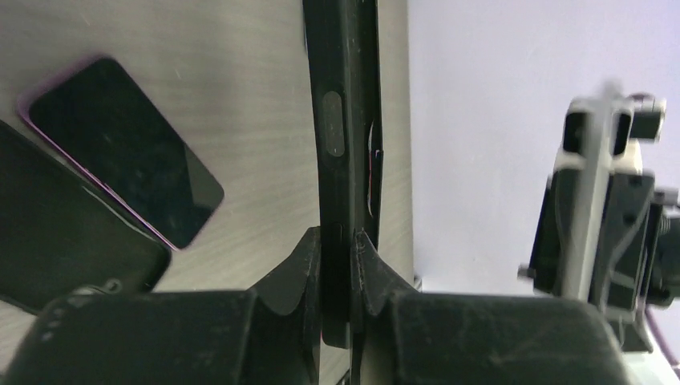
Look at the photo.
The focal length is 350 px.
[request] How far back from the lens is point column 624, row 223?
[reply] roughly 0.238 metres
[request] which of the purple-rimmed phone at column 120, row 152 and point column 507, row 34 does the camera see from farther away
[reply] point column 507, row 34
[request] Tell me the distance between the camera and point column 345, row 115.
[reply] roughly 0.110 metres
[request] Find the depth of point column 629, row 258.
[reply] roughly 0.236 metres
[request] Let me check the distance from point column 629, row 258 to the purple-rimmed phone at column 120, row 152.
[reply] roughly 0.361 metres
[request] Taking depth into account, what's the distance between point column 624, row 223 and point column 507, row 34?
[reply] roughly 0.584 metres
